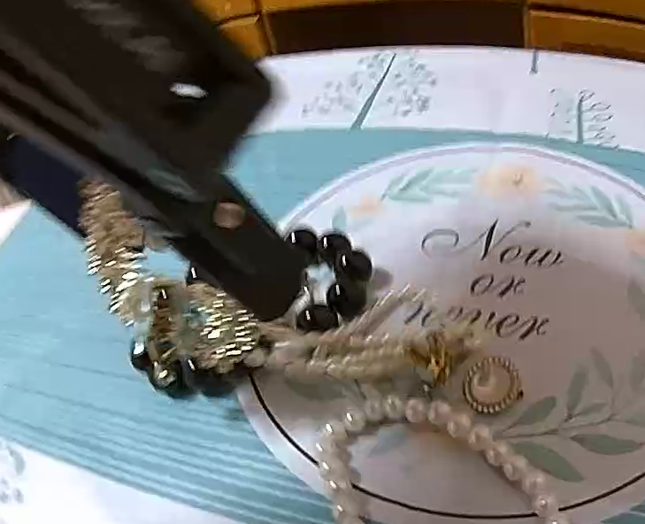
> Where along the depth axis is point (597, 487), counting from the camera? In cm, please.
13.1 centimetres
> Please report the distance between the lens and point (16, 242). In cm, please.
33.5 centimetres
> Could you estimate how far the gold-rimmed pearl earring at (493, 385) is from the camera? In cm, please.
16.6 centimetres
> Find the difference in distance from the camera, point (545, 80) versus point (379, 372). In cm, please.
14.8 centimetres
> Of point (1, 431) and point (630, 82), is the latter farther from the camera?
yes
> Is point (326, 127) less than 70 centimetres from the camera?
yes
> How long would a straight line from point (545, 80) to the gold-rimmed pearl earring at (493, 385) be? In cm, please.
24.3 centimetres
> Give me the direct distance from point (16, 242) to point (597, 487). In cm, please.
36.5 centimetres
